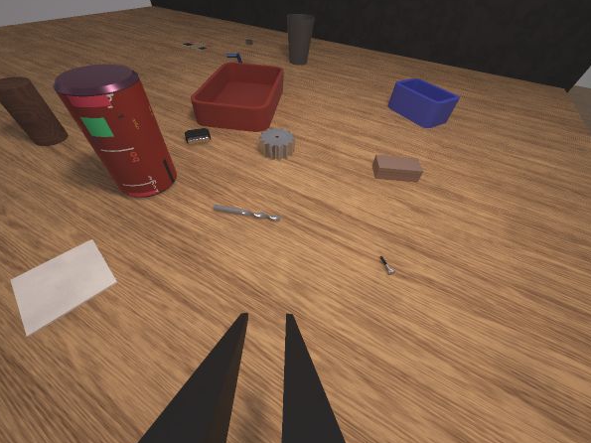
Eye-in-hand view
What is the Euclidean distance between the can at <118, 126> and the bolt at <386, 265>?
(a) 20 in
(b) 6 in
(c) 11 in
(c) 11 in
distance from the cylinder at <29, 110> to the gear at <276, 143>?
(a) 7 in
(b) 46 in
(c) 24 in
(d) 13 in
(d) 13 in
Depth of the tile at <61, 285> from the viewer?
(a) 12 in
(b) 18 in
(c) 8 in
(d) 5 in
(c) 8 in
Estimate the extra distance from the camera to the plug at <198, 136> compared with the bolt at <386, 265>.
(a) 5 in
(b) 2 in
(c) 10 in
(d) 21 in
(a) 5 in
